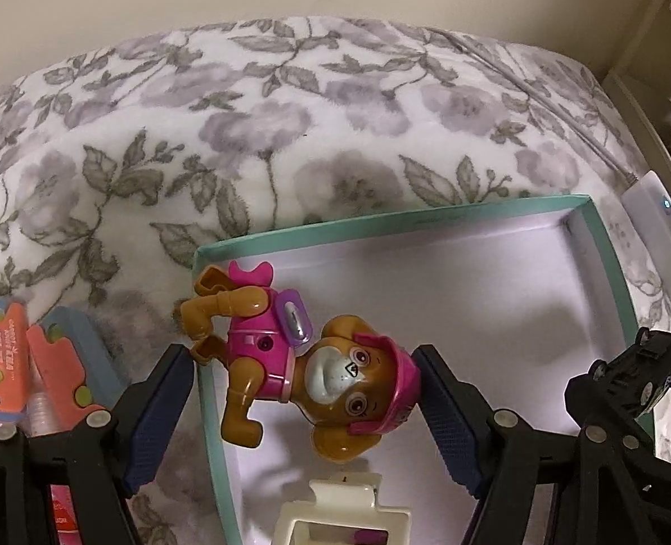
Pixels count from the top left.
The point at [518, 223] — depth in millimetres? 185 millimetres
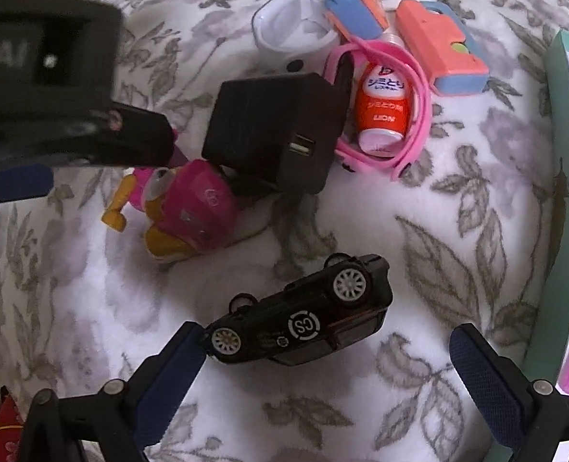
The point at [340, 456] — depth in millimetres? 99 millimetres
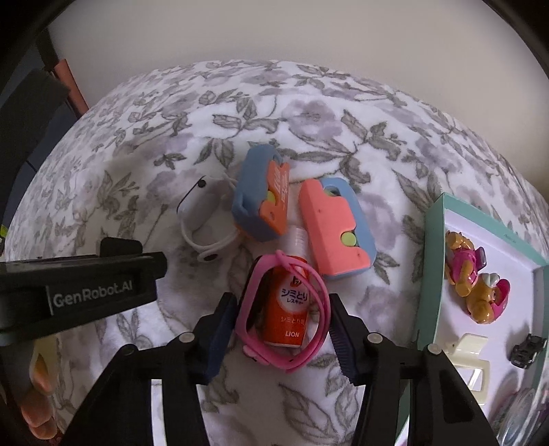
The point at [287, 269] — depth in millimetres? 107 millimetres
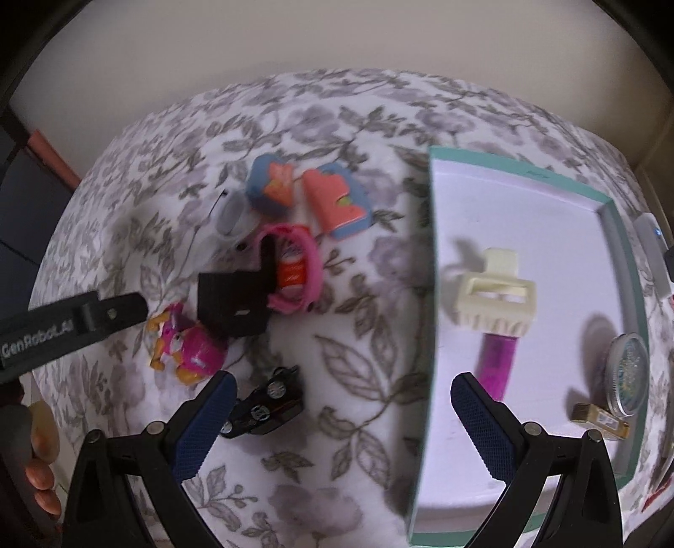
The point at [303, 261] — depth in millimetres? 173 millimetres
